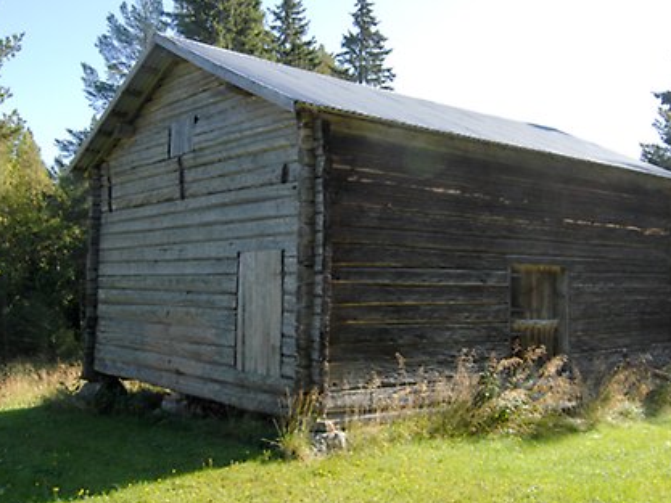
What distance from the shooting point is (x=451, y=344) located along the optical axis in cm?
1091

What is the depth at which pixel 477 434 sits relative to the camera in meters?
10.1

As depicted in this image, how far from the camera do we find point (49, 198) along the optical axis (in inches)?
1114

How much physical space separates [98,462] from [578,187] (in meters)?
9.55

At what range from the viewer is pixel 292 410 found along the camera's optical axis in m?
9.27

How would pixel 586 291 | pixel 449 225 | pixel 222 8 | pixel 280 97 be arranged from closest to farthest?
1. pixel 280 97
2. pixel 449 225
3. pixel 586 291
4. pixel 222 8

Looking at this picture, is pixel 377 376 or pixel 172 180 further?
pixel 172 180

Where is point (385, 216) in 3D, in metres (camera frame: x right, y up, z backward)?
(0.73, 0.52, -10.29)

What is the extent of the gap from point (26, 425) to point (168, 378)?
244 centimetres

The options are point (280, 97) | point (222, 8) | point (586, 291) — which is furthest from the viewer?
point (222, 8)

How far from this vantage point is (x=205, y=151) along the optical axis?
11.9 m

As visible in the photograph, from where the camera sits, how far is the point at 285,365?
381 inches

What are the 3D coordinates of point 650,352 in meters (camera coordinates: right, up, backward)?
(6.59, -2.11, -14.51)

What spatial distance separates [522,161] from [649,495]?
6508mm

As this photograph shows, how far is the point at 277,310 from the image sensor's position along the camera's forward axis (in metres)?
9.93

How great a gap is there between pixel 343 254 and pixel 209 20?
22.9m

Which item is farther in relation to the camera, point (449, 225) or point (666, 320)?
point (666, 320)

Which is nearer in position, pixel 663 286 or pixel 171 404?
pixel 171 404

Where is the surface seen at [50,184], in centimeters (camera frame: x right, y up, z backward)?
(-1179, 280, -2929)

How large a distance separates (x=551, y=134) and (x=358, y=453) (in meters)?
10.6

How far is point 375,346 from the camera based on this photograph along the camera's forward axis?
10.0 metres

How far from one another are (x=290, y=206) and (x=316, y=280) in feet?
3.79

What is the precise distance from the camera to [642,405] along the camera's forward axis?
1282 cm
